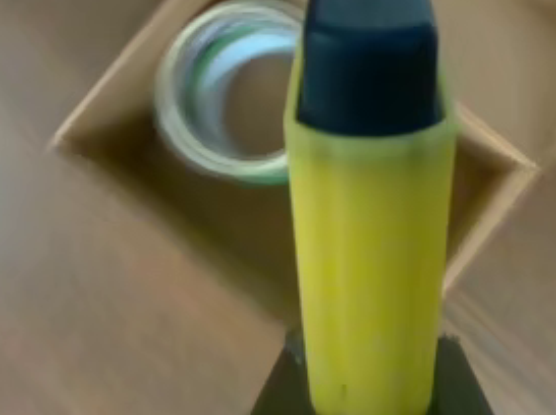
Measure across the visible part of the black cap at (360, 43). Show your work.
True size ~ 1.2 cm
Edges: (302, 43), (436, 43)
Size in pixels = 436 - 302 = 134 px
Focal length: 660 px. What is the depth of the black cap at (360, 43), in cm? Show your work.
Distance = focal length * true size / size in pixels = 660 * 1.2 / 134 = 5.9 cm
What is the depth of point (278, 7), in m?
0.36
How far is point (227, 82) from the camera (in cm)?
41.7
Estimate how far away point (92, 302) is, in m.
0.41
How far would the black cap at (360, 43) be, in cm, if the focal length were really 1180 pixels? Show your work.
Distance = focal length * true size / size in pixels = 1180 * 1.2 / 134 = 10.6 cm
